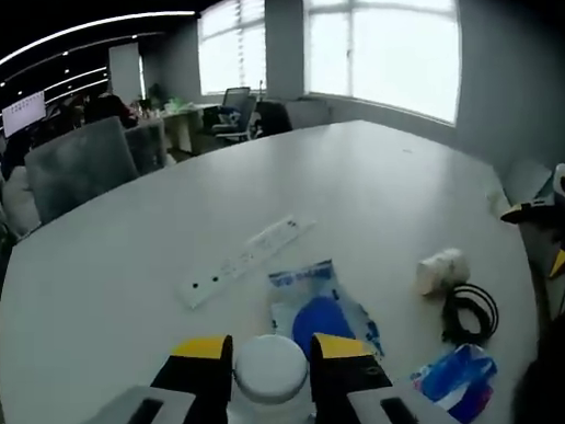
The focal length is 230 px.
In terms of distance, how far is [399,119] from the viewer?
6.787 feet

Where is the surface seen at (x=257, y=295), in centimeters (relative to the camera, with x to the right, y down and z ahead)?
(-3.6, 12.1, 32.2)

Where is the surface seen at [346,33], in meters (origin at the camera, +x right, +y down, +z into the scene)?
(0.733, -2.081, 2.032)

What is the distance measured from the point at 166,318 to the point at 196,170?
0.56 metres

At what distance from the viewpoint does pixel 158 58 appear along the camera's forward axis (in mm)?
4399

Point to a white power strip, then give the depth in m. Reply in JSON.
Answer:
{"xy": [243, 262], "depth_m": 0.381}

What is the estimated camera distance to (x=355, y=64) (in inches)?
85.72

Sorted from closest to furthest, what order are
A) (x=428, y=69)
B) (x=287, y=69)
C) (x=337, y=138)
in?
(x=337, y=138), (x=428, y=69), (x=287, y=69)

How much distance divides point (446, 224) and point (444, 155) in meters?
0.68

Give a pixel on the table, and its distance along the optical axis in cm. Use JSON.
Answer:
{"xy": [380, 190], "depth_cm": 57.9}

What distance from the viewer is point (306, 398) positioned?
0.19 m

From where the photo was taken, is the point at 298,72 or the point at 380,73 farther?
the point at 298,72

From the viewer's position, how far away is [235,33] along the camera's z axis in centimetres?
301.9

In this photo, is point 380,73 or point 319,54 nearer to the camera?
point 380,73

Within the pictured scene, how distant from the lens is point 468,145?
1.62 meters

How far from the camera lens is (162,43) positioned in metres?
4.07

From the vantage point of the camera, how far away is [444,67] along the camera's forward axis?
1496 millimetres

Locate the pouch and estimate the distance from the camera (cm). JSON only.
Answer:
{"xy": [320, 316], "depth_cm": 27.6}

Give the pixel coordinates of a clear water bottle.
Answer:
[271,370]

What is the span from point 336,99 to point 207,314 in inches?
108.42

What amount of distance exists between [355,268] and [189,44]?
5284mm
